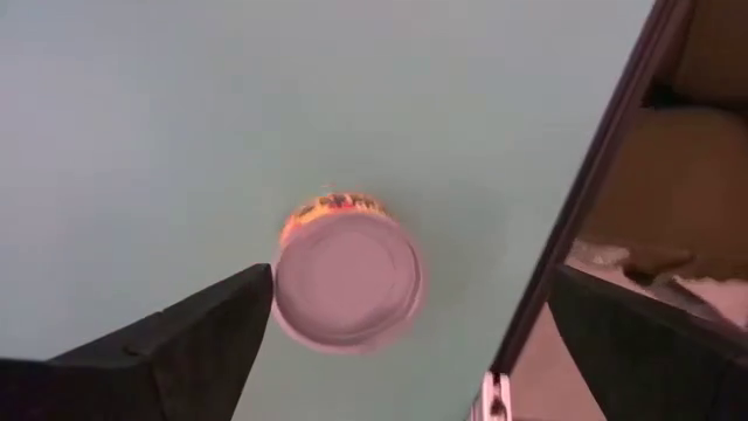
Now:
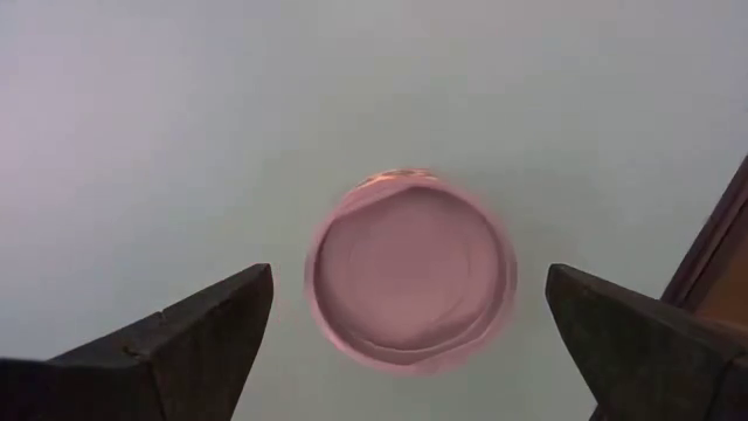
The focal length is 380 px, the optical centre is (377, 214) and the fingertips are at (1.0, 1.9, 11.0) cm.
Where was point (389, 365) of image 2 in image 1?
[336, 348]
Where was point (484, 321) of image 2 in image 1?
[406, 305]
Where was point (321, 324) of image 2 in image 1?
[281, 321]
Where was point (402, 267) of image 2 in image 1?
[342, 274]
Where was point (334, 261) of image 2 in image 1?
[288, 275]
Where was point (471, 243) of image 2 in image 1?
[394, 252]
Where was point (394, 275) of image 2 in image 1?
[336, 280]
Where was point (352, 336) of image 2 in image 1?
[306, 328]
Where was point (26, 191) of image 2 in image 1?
out of view
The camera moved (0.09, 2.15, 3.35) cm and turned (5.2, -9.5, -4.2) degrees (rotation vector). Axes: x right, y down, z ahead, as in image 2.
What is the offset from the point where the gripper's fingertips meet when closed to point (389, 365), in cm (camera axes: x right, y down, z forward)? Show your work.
Same point in image 1: (336, 348)
Lens distortion: small
With the camera's turn undone = (336, 348) rotated by (-5.2, 9.5, 4.2) degrees = (388, 386)
Parallax in y = 386 - 365 = 21 px
Pixels from centre = 386 - 214 = 172 px
Depth = (focal length * move down - pixels from centre * move ahead) / parallax = (380 * 2.15 - 172 * 3.35) / 21 = (817 - 576.2) / 21 = 240.8 / 21 = 11.5 cm
Right of the camera = (x - centre x) * depth / focal length = (389 - 377) * 11.5 / 380 = 0.4 cm
Down from the camera = (y - centre y) * depth / focal length = (365 - 214) * 11.5 / 380 = 4.6 cm
Offset = (right, down, depth) - fingertips = (0.4, 4.6, 11.5) - (1.0, 1.9, 11.0) = (-0.6, 2.7, 0.5) cm
Between the fingers? no
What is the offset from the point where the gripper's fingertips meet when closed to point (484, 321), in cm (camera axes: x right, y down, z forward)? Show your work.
Same point in image 1: (406, 305)
Lens distortion: small
With the camera's turn undone = (406, 305) rotated by (-5.2, 9.5, 4.2) degrees = (464, 350)
Parallax in y = 350 - 321 = 29 px
Pixels from centre = 350 - 214 = 136 px
Depth = (focal length * move down - pixels from centre * move ahead) / parallax = (380 * 2.15 - 136 * 3.35) / 29 = (817 - 455.6) / 29 = 361.4 / 29 = 12.5 cm
Right of the camera = (x - centre x) * depth / focal length = (484 - 377) * 12.5 / 380 = 3.5 cm
Down from the camera = (y - centre y) * depth / focal length = (321 - 214) * 12.5 / 380 = 3.5 cm
Offset = (right, down, depth) - fingertips = (3.5, 3.5, 12.5) - (1.0, 1.9, 11.0) = (2.5, 1.6, 1.5) cm
Between the fingers? no
